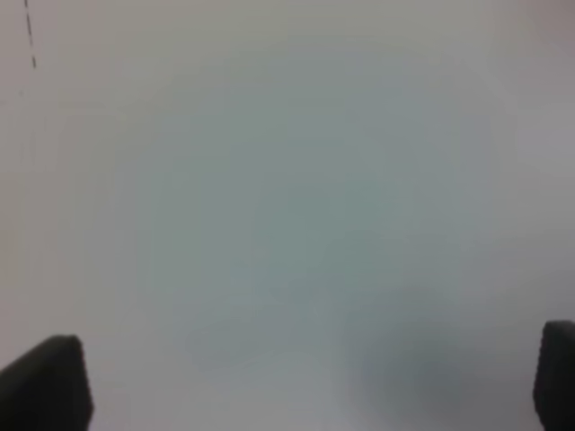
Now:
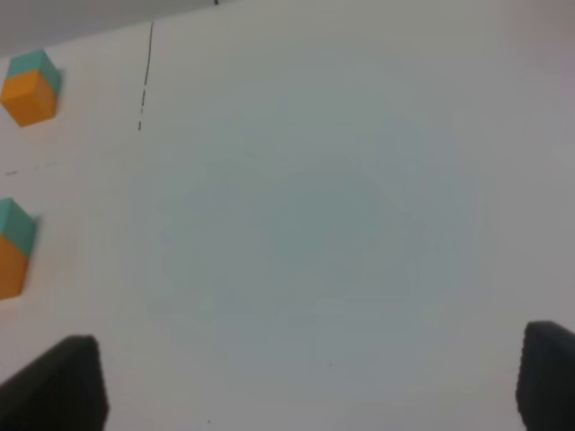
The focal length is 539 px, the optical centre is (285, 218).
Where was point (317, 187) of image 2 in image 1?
[263, 100]
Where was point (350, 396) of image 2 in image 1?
[340, 329]
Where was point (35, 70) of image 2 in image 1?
out of view
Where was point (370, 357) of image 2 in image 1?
[354, 285]
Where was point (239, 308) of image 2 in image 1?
[208, 256]
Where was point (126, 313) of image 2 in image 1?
[91, 283]
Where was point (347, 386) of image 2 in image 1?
[335, 319]
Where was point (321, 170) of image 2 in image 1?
[263, 78]
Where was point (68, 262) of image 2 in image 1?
[14, 237]
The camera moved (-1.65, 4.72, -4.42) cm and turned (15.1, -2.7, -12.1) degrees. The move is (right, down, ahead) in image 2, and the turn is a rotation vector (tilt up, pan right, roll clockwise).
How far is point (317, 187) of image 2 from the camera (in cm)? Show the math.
Match in image 1: (263, 100)
Lens distortion: small
With the camera's turn undone = (263, 100) rotated by (-15.1, 2.7, 12.1) degrees = (298, 244)
Parallax in y = 244 − 187 = 57 px
Pixels from centre = 244 − 218 = 26 px
Depth = (focal length × move down − pixels from centre × move ahead) ÷ parallax = (539 × 4.72 − 26 × (-4.42)) ÷ 57 = (2544.08 − (-114.92)) ÷ 57 = 2659 ÷ 57 = 46.6 cm
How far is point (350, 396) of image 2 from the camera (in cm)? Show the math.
Match in image 1: (340, 329)
Lens distortion: small
With the camera's turn undone = (340, 329) rotated by (-15.1, 2.7, 12.1) degrees = (329, 503)
Parallax in y = 503 − 396 = 107 px
Pixels from centre = 503 − 218 = 285 px
Depth = (focal length × move down − pixels from centre × move ahead) ÷ parallax = (539 × 4.72 − 285 × (-4.42)) ÷ 107 = (2544.08 − (-1259.7)) ÷ 107 = 3803.78 ÷ 107 = 35.5 cm
